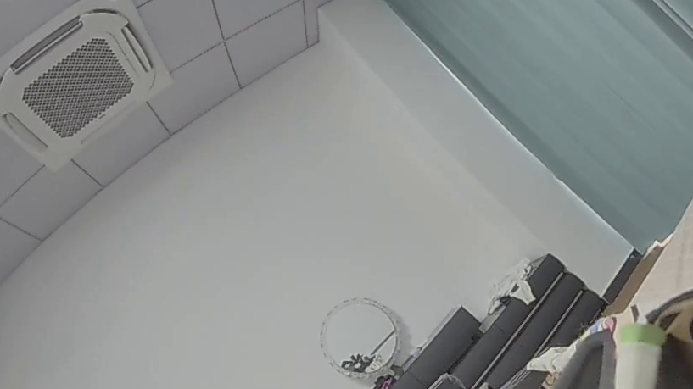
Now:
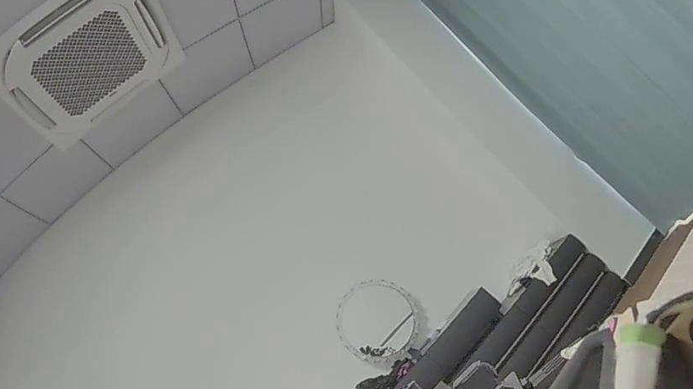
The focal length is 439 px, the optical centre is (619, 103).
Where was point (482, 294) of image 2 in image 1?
[462, 312]
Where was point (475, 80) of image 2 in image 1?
[456, 102]
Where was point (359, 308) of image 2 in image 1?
[342, 325]
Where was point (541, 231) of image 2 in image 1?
[521, 251]
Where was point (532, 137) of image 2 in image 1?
[512, 158]
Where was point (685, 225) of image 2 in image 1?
[659, 248]
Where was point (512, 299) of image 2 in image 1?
[492, 317]
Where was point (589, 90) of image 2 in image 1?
[567, 114]
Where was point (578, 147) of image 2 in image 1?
[558, 168]
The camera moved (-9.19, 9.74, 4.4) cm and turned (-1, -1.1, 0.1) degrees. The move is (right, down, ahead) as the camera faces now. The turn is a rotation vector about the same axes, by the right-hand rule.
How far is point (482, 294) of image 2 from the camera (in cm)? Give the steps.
Same point in image 1: (462, 312)
Lens distortion: too large to triangulate
Estimated depth ≈ 237.1 cm
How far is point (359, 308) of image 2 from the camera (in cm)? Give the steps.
Same point in image 1: (342, 325)
Lens distortion: too large to triangulate
Estimated depth ≈ 227.5 cm
